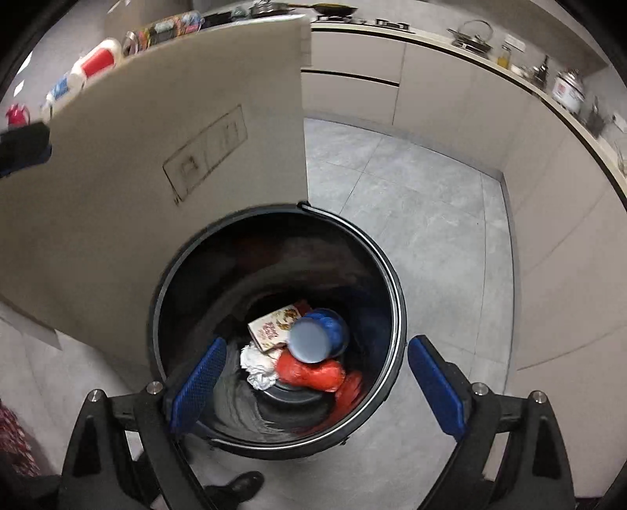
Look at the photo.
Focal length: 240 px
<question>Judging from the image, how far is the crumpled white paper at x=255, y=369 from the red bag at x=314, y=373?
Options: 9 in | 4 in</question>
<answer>4 in</answer>
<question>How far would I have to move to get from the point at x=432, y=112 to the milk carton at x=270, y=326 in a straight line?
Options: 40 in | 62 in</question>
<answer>62 in</answer>
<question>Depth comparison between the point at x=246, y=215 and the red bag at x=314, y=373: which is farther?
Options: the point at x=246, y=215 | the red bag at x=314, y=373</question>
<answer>the red bag at x=314, y=373</answer>
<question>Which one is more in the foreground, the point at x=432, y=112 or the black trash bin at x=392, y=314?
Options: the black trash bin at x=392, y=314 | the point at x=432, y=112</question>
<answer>the black trash bin at x=392, y=314</answer>
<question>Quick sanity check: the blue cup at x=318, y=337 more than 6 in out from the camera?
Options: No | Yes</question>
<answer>Yes</answer>
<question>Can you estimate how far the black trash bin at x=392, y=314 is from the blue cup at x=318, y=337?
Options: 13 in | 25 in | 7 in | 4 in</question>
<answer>7 in</answer>
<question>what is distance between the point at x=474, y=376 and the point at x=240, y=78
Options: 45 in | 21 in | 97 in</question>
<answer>45 in</answer>
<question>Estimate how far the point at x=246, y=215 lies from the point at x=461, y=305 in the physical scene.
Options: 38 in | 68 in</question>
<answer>38 in</answer>
